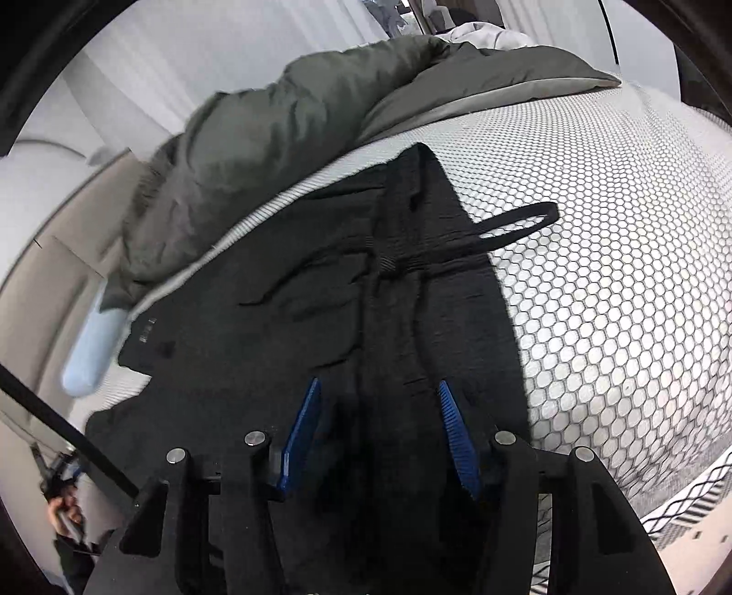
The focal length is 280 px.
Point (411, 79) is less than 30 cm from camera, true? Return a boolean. False
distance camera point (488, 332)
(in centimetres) About 15.1 cm
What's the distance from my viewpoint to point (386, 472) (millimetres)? About 122 mm
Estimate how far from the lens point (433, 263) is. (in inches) About 7.4 in
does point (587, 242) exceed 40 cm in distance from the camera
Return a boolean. False
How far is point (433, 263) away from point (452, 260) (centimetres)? About 1.4 cm
